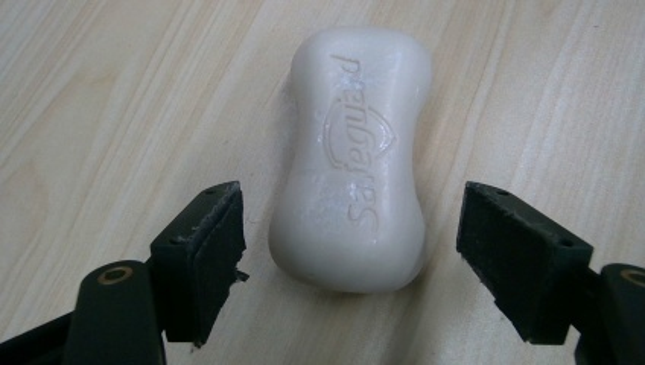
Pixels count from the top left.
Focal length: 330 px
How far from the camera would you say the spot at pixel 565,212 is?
12.3 centimetres

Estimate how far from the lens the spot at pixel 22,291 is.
13.7 centimetres

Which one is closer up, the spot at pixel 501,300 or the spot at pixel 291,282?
the spot at pixel 501,300

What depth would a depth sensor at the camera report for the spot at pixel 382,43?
11.0 centimetres

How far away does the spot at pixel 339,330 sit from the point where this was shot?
12.2 centimetres

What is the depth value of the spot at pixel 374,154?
10.2 centimetres

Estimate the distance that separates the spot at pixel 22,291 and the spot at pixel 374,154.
15.5 centimetres

